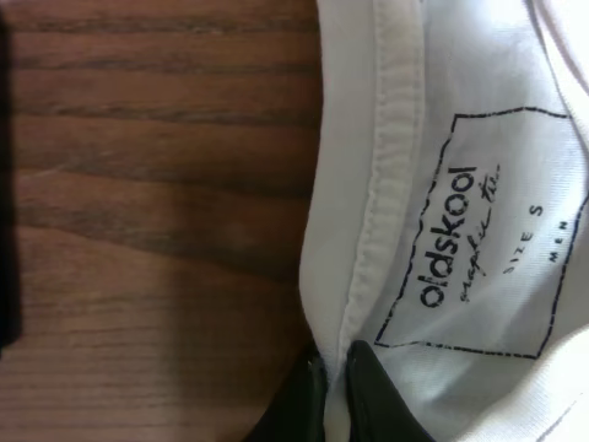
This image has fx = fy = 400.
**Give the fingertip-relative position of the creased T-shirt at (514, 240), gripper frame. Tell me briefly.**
I'd say 1.6 inches to the right, 1.1 inches up and 0.4 inches forward.

